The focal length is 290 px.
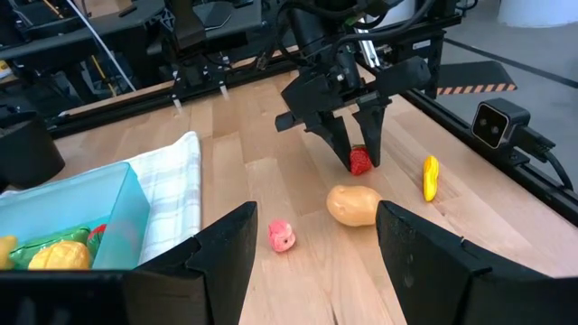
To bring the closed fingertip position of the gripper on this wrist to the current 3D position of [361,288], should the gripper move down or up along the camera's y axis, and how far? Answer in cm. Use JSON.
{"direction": "down", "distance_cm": 8.6}

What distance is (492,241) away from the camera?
26.1 centimetres

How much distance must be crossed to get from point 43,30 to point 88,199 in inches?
34.43

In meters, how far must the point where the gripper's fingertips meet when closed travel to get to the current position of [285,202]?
0.241

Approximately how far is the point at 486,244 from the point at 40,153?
0.649 meters

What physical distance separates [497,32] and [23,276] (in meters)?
3.766

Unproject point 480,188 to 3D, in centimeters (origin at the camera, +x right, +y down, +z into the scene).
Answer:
(20.2, 2.4, 31.0)

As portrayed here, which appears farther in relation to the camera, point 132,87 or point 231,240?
point 132,87

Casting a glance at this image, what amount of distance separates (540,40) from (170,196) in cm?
341.2

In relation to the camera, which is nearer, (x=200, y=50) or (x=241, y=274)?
(x=241, y=274)

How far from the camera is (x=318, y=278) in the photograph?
0.872ft

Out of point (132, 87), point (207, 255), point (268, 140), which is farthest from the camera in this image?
point (132, 87)

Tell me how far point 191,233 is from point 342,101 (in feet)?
0.726

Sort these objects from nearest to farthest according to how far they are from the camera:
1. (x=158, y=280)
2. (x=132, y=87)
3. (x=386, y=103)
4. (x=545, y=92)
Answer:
(x=158, y=280) < (x=386, y=103) < (x=132, y=87) < (x=545, y=92)

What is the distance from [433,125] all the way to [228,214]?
39.6 centimetres

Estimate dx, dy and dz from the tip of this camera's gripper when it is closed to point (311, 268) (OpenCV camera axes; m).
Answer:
(0.008, 0.078, 0.165)

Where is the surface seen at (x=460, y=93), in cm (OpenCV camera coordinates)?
(122.2, -52.6, 210.5)

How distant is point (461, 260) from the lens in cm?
6.3

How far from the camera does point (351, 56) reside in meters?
0.314

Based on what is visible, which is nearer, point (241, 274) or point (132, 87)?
point (241, 274)

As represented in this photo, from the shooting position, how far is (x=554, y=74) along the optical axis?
2072mm

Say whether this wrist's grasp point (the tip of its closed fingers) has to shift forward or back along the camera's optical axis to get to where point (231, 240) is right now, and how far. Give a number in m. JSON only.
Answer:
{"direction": "back", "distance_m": 0.034}

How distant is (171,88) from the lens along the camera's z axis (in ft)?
2.260

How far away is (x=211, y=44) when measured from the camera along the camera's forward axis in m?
0.889

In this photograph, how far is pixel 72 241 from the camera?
311mm

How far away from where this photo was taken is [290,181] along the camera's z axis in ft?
1.238

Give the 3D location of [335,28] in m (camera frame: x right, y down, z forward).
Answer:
(0.047, -0.147, 0.312)
